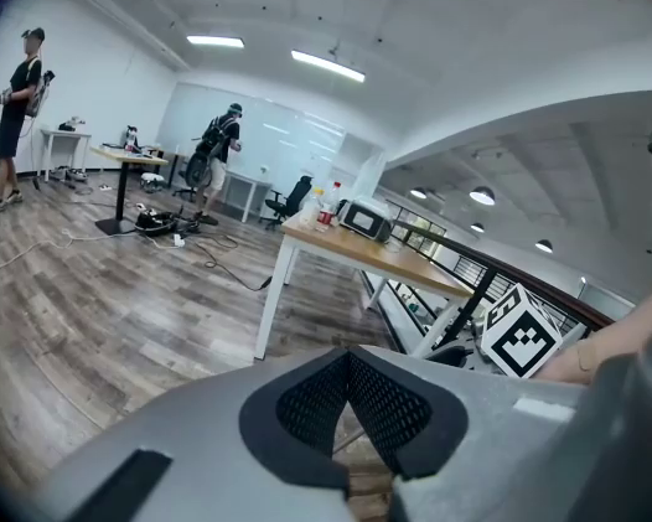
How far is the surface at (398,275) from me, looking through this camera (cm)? 79.1 centimetres
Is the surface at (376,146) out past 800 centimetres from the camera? no
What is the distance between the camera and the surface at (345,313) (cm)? 174.8 centimetres
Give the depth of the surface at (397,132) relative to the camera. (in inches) 134.2 inches
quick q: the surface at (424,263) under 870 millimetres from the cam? no
